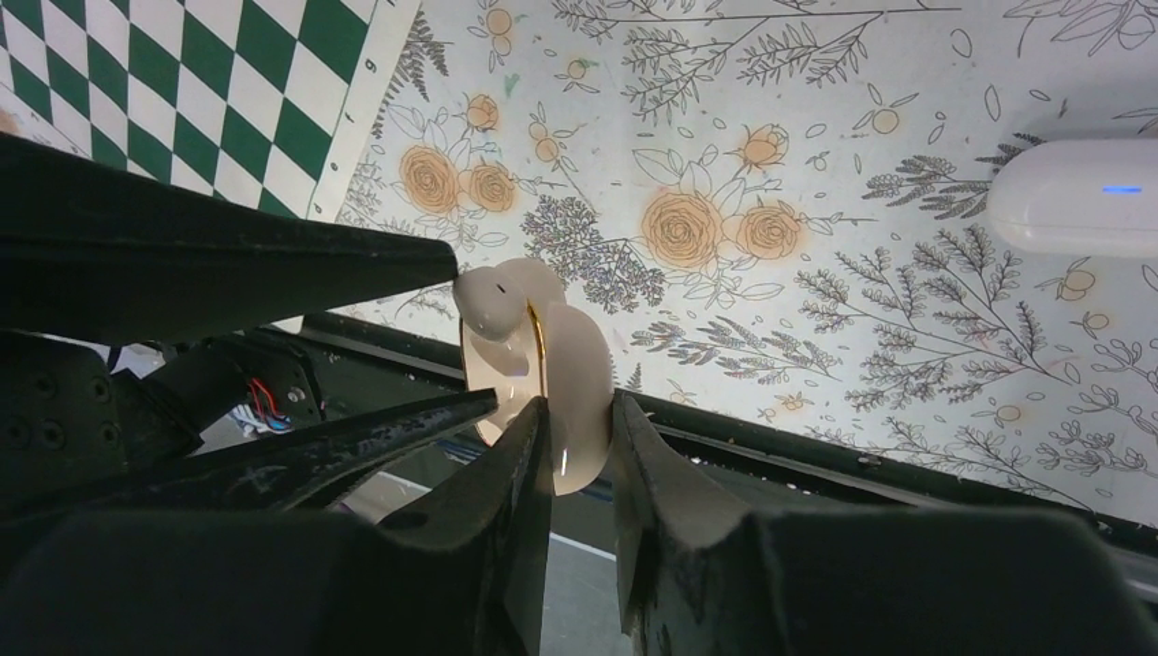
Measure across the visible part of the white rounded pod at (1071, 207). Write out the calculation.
Actual size ≈ 4.0 cm
Opposite edges: (1071, 140), (1071, 254)
Apparent size = 254 − 140 = 114 px
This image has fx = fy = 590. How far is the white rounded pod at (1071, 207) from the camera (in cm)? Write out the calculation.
Distance from the camera = focal length × actual size ÷ apparent size = 590 × 4.0 ÷ 114 = 20.7 cm
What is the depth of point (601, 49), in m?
0.26
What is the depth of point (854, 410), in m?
0.30
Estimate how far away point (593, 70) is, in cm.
26.5
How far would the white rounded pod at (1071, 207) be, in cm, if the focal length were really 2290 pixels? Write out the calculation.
Distance from the camera = focal length × actual size ÷ apparent size = 2290 × 4.0 ÷ 114 = 80.4 cm
